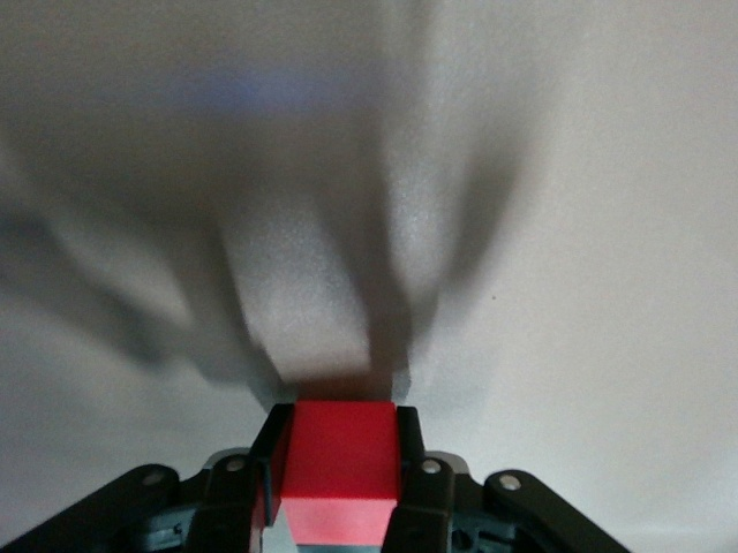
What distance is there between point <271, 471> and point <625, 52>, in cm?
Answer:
13.2
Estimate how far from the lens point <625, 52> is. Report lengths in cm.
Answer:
8.7
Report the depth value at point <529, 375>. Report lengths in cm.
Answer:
15.8
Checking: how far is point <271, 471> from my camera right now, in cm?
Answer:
12.6
